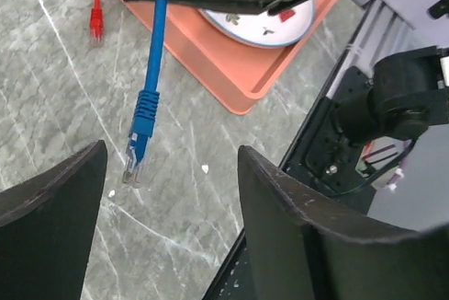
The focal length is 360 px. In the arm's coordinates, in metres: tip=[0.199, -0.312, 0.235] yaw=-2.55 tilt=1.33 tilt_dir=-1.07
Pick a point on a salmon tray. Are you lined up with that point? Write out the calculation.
Salmon tray: at (232, 75)
Where the gripper would land if it went straight down: (90, 220)
Error right in the picture ≈ 0.133 m
Error up in the picture ≈ 0.161 m
Picture right, in the arm's axes = (cos(yaw), sin(yaw)) = (cos(-2.55), sin(-2.55)) = (-0.830, -0.558)
Picture up, in the arm's axes = (-sin(yaw), cos(yaw)) = (0.558, -0.830)
Move = error right * picture right + error up * picture up = 0.133 * (-0.830, -0.558) + 0.161 * (0.558, -0.830) = (-0.021, -0.208) m
Goal = tip + move = (0.199, -0.312) + (-0.021, -0.208) = (0.178, -0.520) m
Distance to move = sqrt((-0.021)^2 + (-0.208)^2) = 0.209 m
Lined up (within 0.02 m)? 0.209 >= 0.02, so no
